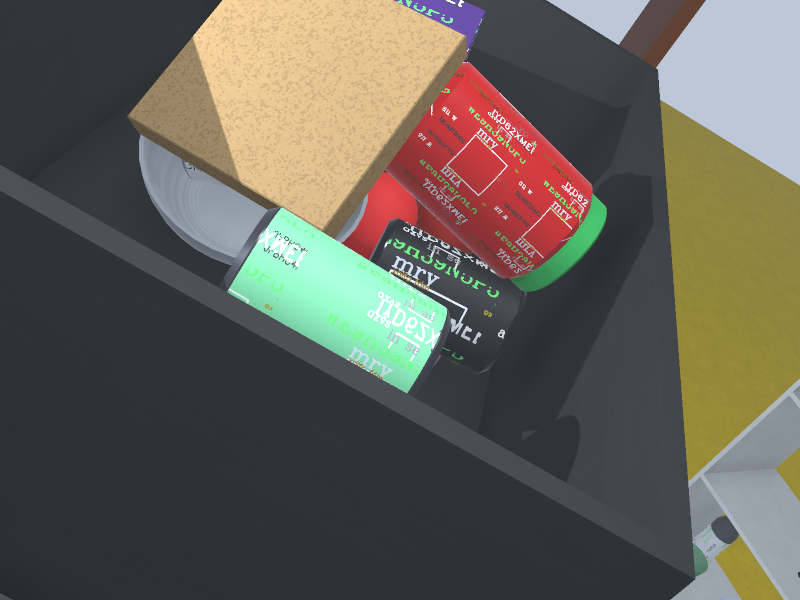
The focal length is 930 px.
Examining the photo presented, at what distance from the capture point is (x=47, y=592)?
440 mm

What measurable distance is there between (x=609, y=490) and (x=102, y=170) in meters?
0.471

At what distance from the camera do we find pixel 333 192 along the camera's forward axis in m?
0.490

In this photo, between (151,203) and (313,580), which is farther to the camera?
(151,203)

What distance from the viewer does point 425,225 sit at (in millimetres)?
829

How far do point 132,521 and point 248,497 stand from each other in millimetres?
60

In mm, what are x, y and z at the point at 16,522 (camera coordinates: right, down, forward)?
(-172, 100, 417)

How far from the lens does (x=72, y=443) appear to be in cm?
38.2

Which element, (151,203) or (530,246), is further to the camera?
(151,203)

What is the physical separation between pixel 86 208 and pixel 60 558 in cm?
31.9

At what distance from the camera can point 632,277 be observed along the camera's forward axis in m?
0.562

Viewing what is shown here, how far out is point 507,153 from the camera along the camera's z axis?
0.581 meters

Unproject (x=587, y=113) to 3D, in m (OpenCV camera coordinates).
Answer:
(0.175, -0.174, 0.868)

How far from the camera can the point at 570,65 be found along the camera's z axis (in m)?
0.848

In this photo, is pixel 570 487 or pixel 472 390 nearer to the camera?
pixel 570 487

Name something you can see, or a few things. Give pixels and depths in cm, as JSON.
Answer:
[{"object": "jar", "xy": [499, 184], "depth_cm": 58.2}, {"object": "can", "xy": [339, 300], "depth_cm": 45.1}]

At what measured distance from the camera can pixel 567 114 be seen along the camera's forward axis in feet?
2.863
